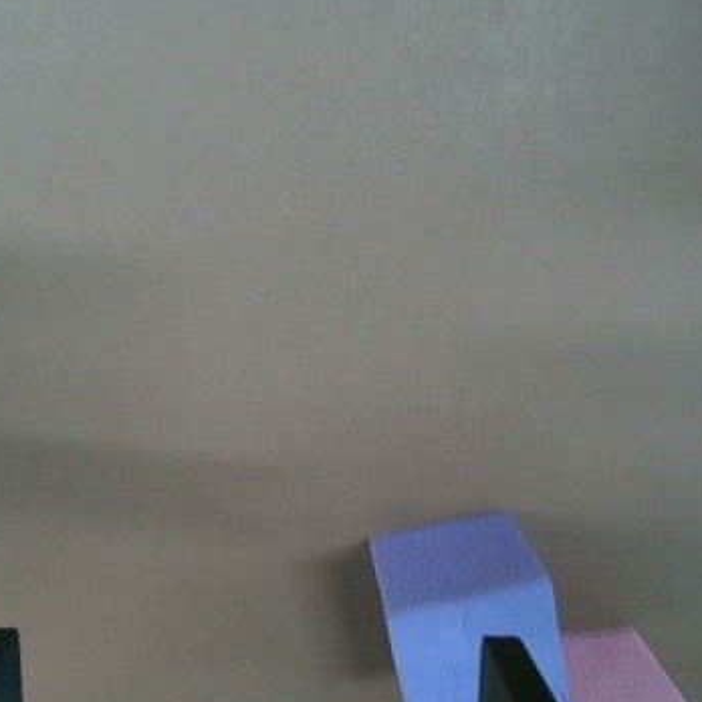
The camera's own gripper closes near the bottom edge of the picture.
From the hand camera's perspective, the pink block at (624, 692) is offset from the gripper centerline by 7.3 centimeters down.
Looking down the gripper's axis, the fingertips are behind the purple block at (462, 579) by 11.0 centimeters.
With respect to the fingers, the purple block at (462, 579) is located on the right.
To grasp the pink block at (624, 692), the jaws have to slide right.
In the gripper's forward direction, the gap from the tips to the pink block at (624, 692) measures 13.3 centimeters.
